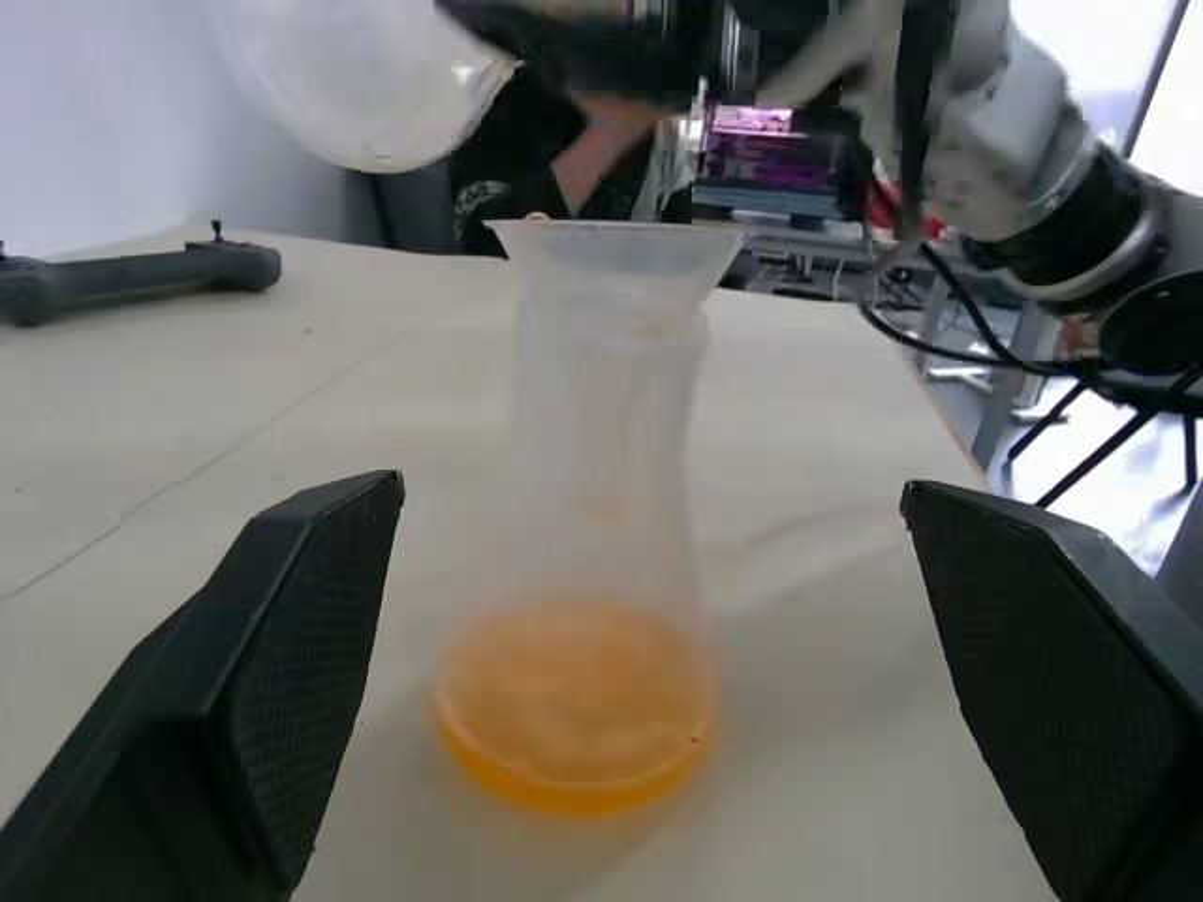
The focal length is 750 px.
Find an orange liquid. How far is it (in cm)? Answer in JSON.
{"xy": [570, 703], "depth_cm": 22.2}
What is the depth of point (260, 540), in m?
0.071
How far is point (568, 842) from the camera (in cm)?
18.2
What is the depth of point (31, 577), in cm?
25.8
